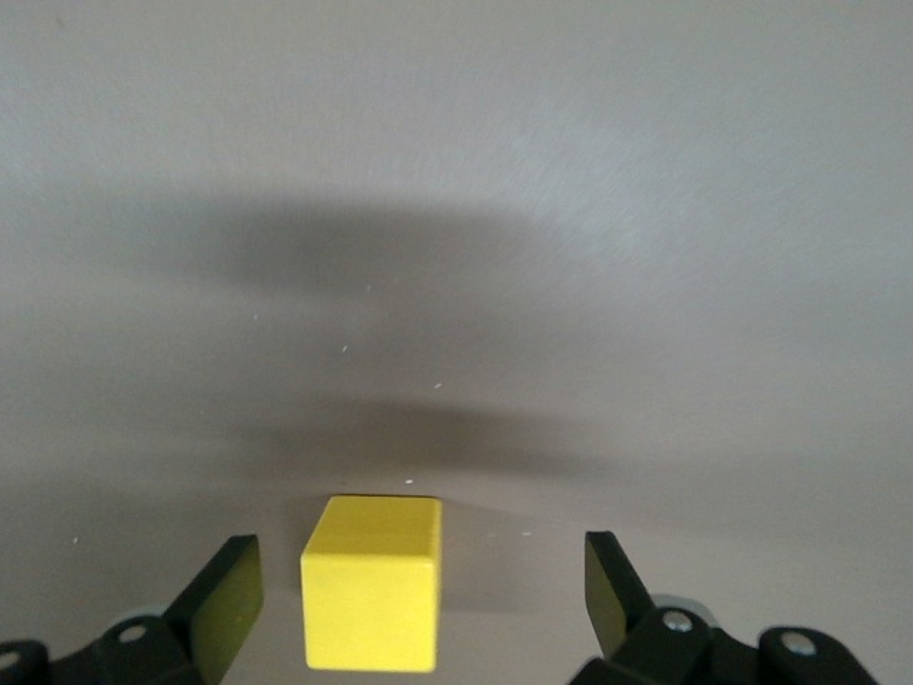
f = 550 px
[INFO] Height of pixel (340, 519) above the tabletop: 2.1 cm
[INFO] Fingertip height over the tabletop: 8.5 cm
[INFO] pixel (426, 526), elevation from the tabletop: 2.4 cm
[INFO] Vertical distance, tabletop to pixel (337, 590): 4.9 cm
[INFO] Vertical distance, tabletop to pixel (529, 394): 0.0 cm
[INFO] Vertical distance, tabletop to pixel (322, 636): 5.0 cm
